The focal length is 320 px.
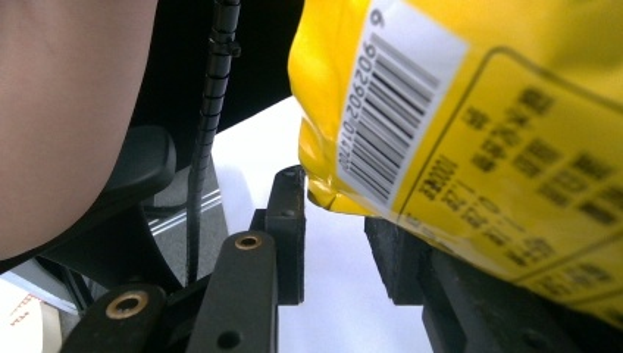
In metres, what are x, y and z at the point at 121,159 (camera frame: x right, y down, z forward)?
(-0.155, -0.013, 0.259)

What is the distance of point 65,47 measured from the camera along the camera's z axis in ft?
0.428

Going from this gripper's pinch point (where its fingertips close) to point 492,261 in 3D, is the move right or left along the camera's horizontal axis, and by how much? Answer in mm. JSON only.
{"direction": "right", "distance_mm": 23}

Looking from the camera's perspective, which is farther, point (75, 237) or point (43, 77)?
point (75, 237)

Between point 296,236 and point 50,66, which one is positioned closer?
point 296,236

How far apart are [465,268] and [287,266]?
0.143 ft

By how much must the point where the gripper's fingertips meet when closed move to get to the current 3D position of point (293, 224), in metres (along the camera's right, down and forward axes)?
(-0.013, 0.006, -0.030)

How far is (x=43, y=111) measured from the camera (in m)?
0.138

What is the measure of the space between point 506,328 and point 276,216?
0.175ft

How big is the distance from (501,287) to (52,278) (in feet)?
4.396

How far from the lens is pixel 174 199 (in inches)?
51.14

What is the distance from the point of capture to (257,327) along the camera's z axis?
52mm

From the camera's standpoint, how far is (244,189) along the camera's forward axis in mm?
323

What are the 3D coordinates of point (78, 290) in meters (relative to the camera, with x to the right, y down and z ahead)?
(-0.778, 0.383, 1.060)

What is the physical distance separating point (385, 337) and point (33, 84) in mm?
226

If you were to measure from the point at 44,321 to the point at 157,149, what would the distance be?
1168mm

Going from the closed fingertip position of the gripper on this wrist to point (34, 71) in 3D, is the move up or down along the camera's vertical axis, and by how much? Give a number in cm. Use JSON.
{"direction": "up", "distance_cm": 4.9}

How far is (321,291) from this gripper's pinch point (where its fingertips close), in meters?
0.144

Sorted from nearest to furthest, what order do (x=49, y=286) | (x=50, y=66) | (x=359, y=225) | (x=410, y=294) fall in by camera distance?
1. (x=410, y=294)
2. (x=50, y=66)
3. (x=359, y=225)
4. (x=49, y=286)

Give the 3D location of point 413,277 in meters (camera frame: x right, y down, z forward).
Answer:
(0.026, 0.025, 0.080)

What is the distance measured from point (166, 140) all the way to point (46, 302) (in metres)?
1.194

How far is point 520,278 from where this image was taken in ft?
0.176

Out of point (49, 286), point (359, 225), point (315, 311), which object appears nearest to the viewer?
point (315, 311)

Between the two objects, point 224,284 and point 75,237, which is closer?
point 224,284

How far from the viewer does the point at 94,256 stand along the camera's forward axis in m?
0.298

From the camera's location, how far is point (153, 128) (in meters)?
0.288

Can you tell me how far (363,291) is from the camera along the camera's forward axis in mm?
224
